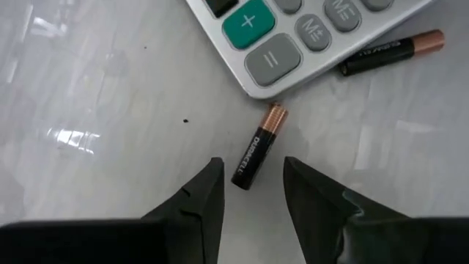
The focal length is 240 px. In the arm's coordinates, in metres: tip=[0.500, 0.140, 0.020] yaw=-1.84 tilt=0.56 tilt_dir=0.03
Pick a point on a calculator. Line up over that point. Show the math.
Calculator: pixel (293, 36)
Where the gripper would land: (258, 173)
Error right in the image ≈ 0.018 m
Error up in the image ≈ 0.061 m
Image right, in the arm's axes = (cos(yaw), sin(yaw)) = (cos(-1.84), sin(-1.84)) = (-0.266, -0.964)
Image up, in the arm's axes = (-sin(yaw), cos(yaw)) = (0.964, -0.266)
Move = error right × image right + error up × image up = 0.018 × (-0.266, -0.964) + 0.061 × (0.964, -0.266) = (0.054, -0.034) m
Goal = tip + move = (0.500, 0.140) + (0.054, -0.034) = (0.554, 0.106) m
Distance to move = √(0.054² + (-0.034)²) = 0.064 m
Lined up already (within 0.02 m)? 0.064 ≥ 0.02, so no
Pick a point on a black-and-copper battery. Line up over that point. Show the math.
Black-and-copper battery: pixel (256, 147)
Where the gripper would land: (258, 173)
Error right in the image ≈ 0.000 m
Error up in the image ≈ 0.011 m
Image right, in the arm's axes = (cos(yaw), sin(yaw)) = (cos(-1.84), sin(-1.84)) = (-0.266, -0.964)
Image up, in the arm's axes = (-sin(yaw), cos(yaw)) = (0.964, -0.266)
Move = error right × image right + error up × image up = 0.000 × (-0.266, -0.964) + 0.011 × (0.964, -0.266) = (0.011, -0.003) m
Goal = tip + move = (0.500, 0.140) + (0.011, -0.003) = (0.511, 0.137) m
Distance to move = √(0.011² + (-0.003)²) = 0.011 m
Lined up already (within 0.02 m)? 0.011 < 0.02, so yes
